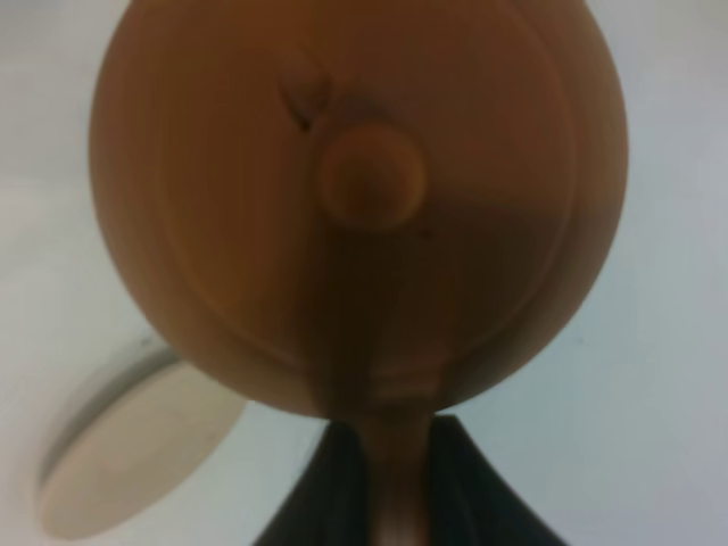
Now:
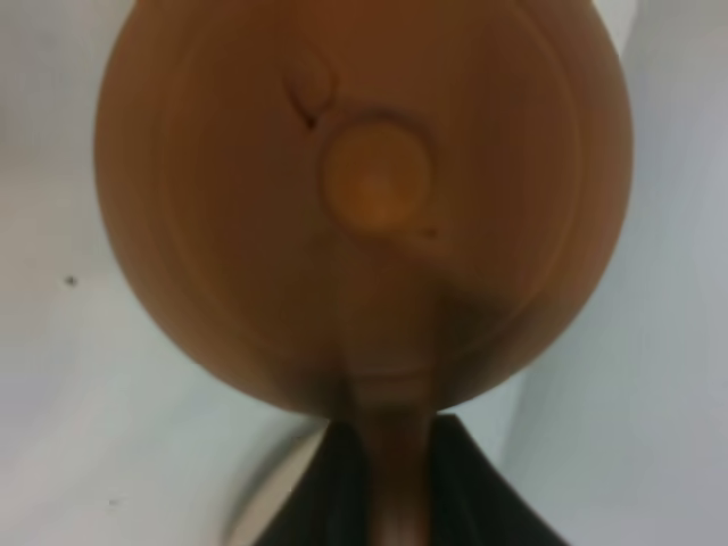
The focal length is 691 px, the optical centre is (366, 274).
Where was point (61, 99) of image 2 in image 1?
out of view
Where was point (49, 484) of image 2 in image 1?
out of view
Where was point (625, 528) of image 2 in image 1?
hidden
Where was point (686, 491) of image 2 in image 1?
[495, 439]
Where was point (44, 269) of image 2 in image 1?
out of view
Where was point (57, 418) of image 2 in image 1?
out of view
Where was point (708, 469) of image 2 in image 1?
[517, 421]
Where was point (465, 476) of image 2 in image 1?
on the gripper
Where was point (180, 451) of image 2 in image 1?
[4, 381]
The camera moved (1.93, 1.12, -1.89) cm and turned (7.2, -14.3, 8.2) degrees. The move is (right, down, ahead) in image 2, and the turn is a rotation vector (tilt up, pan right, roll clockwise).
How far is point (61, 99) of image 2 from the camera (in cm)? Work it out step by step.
In image 1: out of view, so can't triangulate
Depth by eye ≈ 18.7 cm
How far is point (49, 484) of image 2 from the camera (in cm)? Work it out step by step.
In image 1: out of view, so can't triangulate
Depth by eye ≈ 23.0 cm
